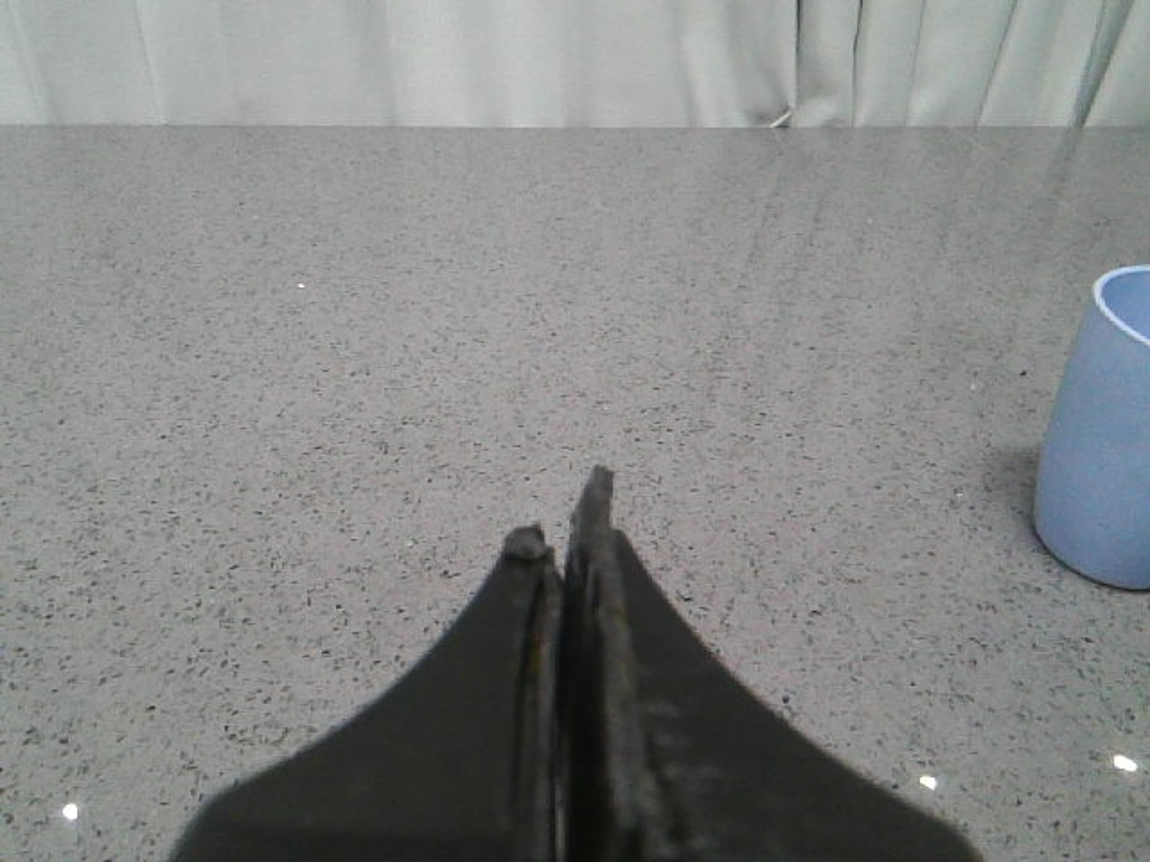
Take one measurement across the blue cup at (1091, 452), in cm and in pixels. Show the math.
Physical size ≈ 11.0 cm
Opposite edges: (1091, 297), (1091, 579)
Size in the image = 579 - 297 = 282 px
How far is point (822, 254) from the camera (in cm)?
57.4
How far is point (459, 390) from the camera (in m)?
0.431
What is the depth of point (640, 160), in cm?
69.6
